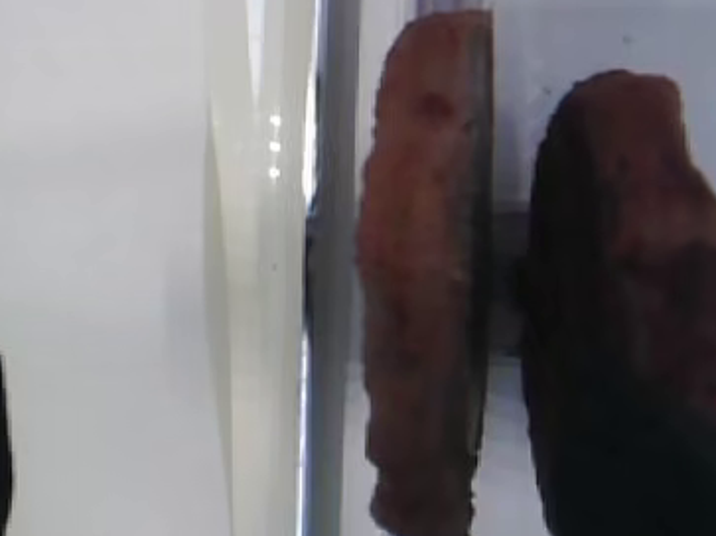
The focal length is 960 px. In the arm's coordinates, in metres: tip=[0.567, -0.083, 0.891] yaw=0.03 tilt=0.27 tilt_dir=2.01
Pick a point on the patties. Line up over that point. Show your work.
Patties: pixel (429, 328)
Where the gripper would land: (327, 265)
Offset right in the image ~ 0.018 m
Offset up in the image ~ 0.008 m (measured in the arm's xy plane; from this camera angle, the point appears below the landing spot)
Image right, in the arm's axes = (cos(yaw), sin(yaw)) = (cos(0.03), sin(0.03)) = (1.000, 0.030)
Image up, in the arm's axes = (-sin(yaw), cos(yaw)) = (-0.030, 1.000)
Move = offset right * image right + offset up * image up = 0.018 * (1.000, 0.030) + 0.008 * (-0.030, 1.000) = (0.018, 0.009) m
Goal = tip + move = (0.567, -0.083) + (0.018, 0.009) = (0.585, -0.074) m
Distance to move = sqrt(0.018**2 + 0.009**2) = 0.02012 m
Already lined up (within 0.02 m)? 0.02012 >= 0.02, so no
